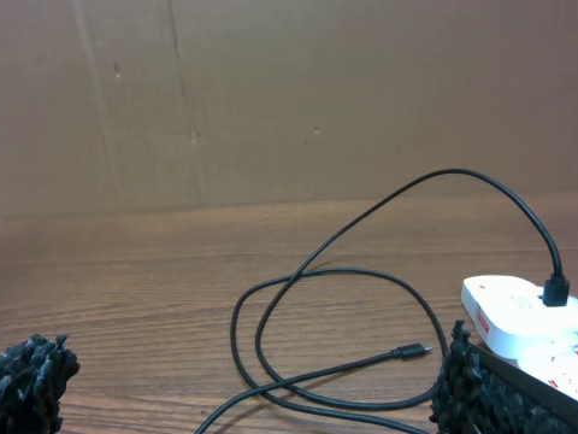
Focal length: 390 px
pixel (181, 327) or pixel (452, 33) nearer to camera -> Pixel (181, 327).
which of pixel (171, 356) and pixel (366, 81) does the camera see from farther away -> Pixel (366, 81).
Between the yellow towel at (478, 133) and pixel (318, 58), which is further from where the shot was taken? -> Not in view.
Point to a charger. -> (412, 353)
